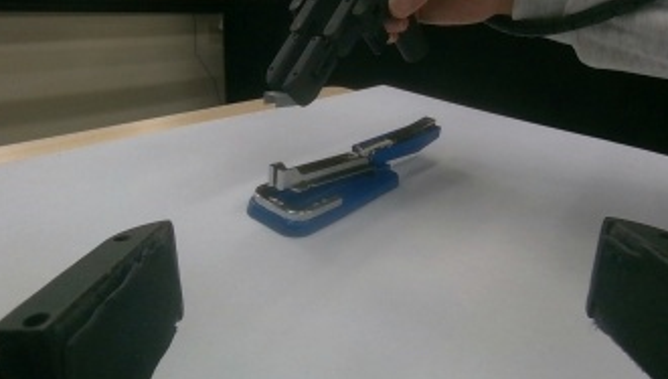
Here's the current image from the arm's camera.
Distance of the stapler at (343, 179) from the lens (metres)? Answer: 0.35 metres
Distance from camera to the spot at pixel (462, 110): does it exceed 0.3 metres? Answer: yes
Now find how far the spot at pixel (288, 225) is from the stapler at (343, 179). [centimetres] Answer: 7 centimetres
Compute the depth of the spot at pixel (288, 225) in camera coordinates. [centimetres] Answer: 30 centimetres
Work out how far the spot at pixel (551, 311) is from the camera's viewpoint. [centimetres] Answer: 25 centimetres
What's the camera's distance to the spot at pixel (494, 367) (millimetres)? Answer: 209 millimetres
